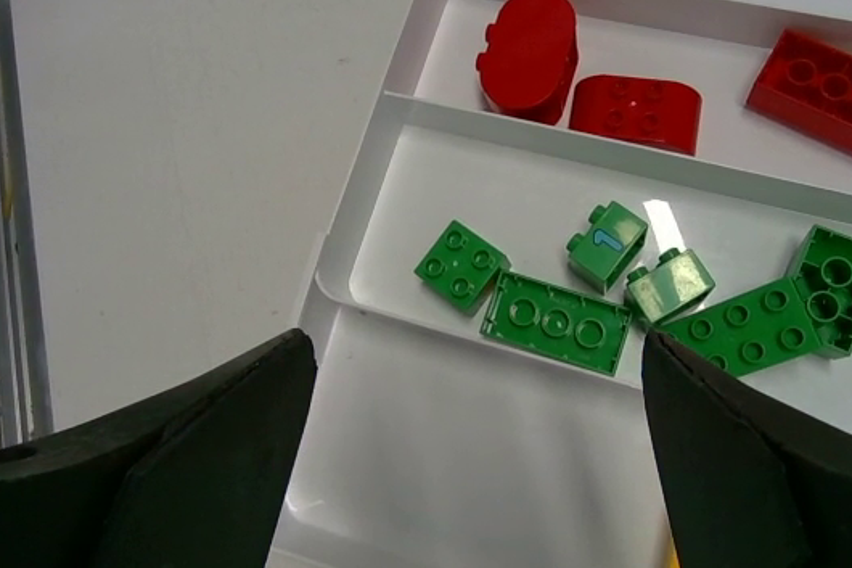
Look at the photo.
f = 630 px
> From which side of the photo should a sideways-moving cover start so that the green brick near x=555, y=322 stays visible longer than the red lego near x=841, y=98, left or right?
right
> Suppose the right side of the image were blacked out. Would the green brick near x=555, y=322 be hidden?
yes
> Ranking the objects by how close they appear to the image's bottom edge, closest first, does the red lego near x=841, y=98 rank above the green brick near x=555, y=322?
no
